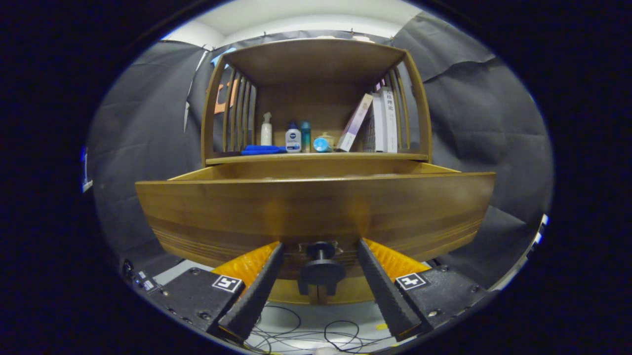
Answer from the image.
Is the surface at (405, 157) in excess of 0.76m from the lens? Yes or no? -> No
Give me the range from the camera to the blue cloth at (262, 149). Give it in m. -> 0.507m
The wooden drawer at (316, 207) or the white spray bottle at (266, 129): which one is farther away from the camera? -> The white spray bottle
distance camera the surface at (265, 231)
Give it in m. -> 0.135m
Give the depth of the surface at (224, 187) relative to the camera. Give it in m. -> 0.120m
